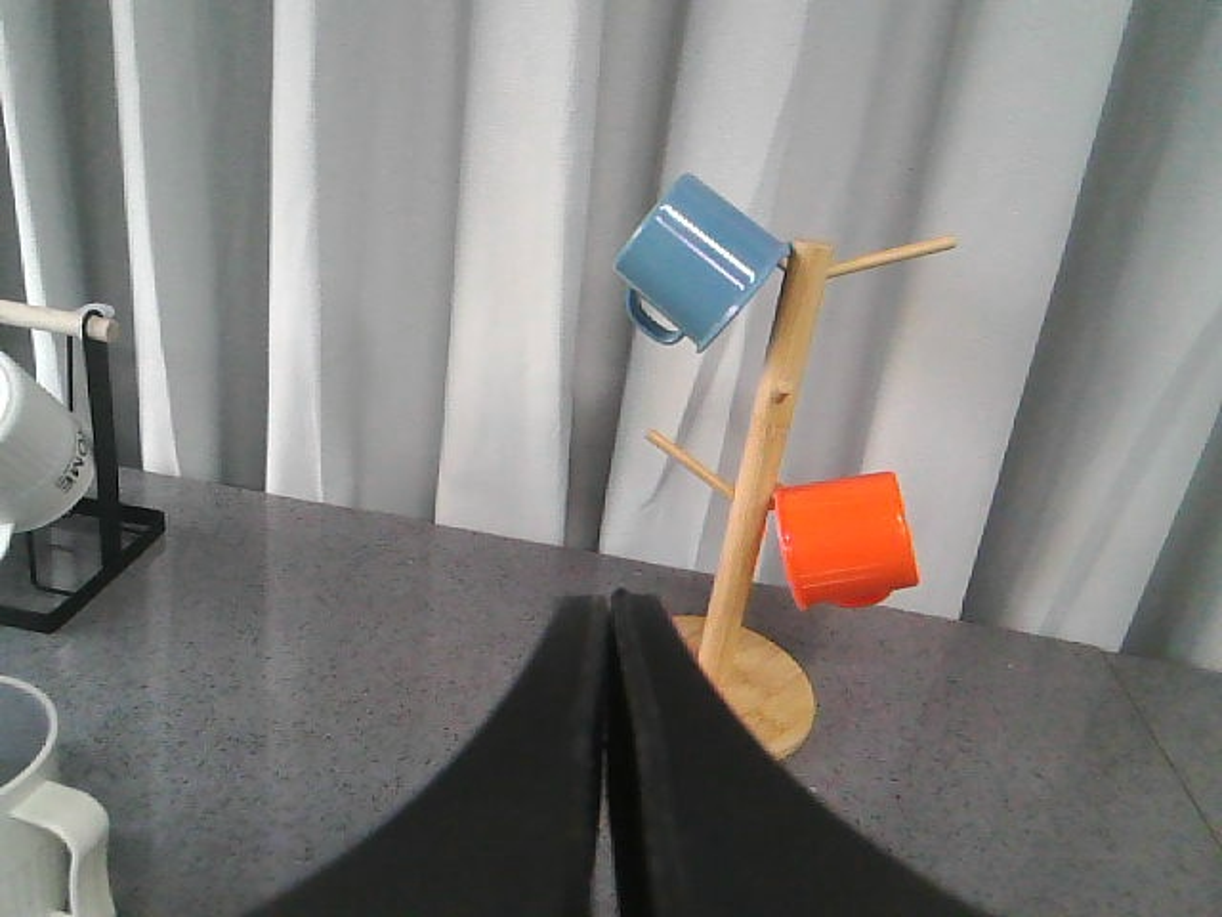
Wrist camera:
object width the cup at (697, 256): 7 centimeters
